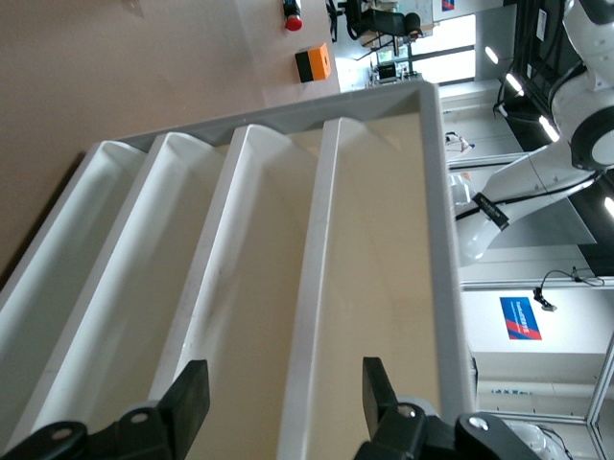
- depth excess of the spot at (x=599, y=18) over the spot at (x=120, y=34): 115 millimetres
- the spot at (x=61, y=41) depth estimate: 301 millimetres
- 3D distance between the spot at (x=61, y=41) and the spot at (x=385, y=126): 271 millimetres
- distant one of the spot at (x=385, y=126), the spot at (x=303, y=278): the spot at (x=385, y=126)
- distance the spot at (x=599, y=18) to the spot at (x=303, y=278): 560 millimetres
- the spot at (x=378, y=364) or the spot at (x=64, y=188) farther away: the spot at (x=64, y=188)
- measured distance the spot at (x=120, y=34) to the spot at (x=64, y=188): 174 millimetres
